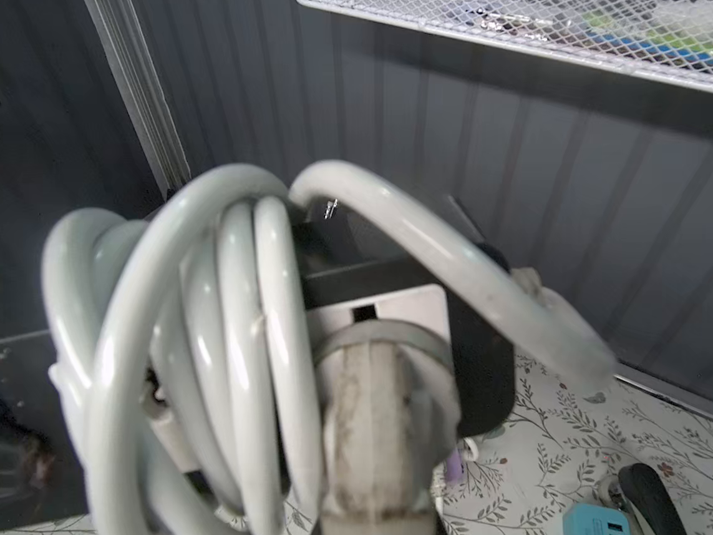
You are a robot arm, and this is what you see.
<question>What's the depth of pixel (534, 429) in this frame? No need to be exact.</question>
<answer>45 cm</answer>
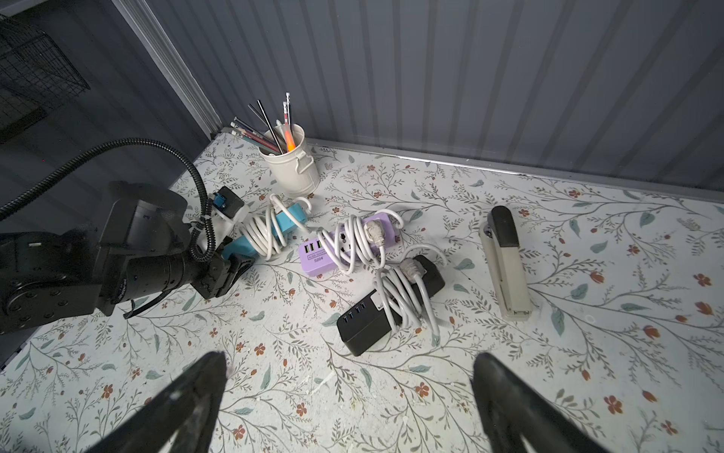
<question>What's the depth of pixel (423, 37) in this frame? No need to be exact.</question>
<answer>41 cm</answer>
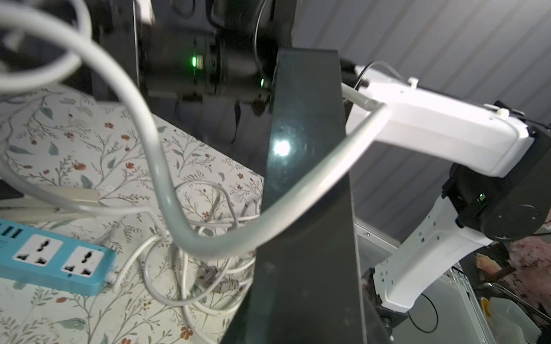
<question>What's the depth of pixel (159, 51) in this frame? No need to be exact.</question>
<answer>20 cm</answer>
